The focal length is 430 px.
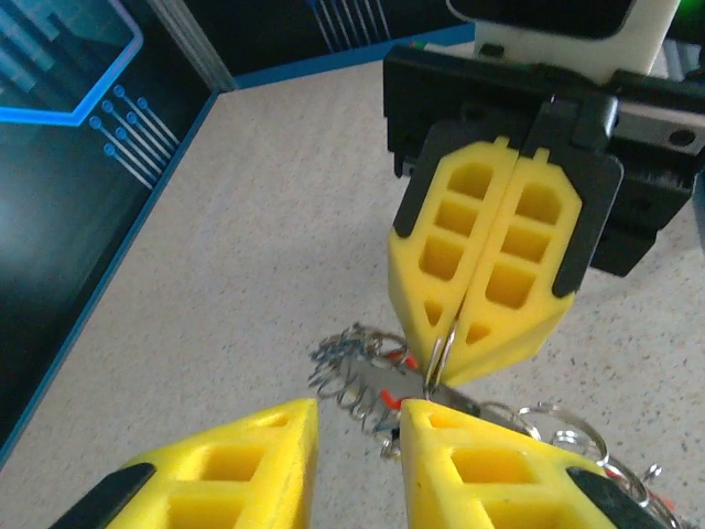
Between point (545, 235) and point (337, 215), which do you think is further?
point (337, 215)

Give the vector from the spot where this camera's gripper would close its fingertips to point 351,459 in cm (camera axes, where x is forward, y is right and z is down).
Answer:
(27.1, -0.2, 13.2)

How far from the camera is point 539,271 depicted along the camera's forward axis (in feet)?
0.353

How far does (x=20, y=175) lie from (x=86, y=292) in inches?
7.18

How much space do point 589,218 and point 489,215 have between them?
24mm

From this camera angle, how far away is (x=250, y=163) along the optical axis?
25.97 inches

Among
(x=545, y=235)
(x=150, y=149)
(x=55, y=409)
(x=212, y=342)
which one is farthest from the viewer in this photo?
(x=150, y=149)

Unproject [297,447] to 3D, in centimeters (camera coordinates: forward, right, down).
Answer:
(7.0, -0.9, 3.0)

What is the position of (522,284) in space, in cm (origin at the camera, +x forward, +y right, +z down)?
(11.1, 4.4, 0.5)

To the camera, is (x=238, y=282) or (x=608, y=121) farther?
(x=238, y=282)

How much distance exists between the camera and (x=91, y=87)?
64.4cm

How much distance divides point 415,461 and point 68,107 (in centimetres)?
73.5

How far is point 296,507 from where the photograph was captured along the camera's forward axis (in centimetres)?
6.9

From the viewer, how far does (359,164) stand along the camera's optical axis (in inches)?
22.27

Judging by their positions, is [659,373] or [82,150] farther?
[82,150]

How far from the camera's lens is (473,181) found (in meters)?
0.122

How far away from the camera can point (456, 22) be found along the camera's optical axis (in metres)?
0.671

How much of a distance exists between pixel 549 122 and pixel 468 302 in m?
0.054

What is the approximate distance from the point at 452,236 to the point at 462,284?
0.013 metres

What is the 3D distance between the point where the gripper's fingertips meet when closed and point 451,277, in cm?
4.9

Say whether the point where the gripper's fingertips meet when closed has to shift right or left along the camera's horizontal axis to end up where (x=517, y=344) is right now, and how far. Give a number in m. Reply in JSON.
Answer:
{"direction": "right", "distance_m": 0.042}

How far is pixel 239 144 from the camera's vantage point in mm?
700

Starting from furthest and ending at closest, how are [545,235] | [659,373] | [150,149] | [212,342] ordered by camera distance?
1. [150,149]
2. [212,342]
3. [659,373]
4. [545,235]

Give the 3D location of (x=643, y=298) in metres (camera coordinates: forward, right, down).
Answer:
(0.348, 0.239, 0.028)

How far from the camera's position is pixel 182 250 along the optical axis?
1.982 ft

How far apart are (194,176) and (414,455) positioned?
27.64 inches

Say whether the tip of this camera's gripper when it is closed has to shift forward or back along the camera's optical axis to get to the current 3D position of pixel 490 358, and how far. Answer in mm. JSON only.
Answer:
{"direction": "forward", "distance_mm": 19}
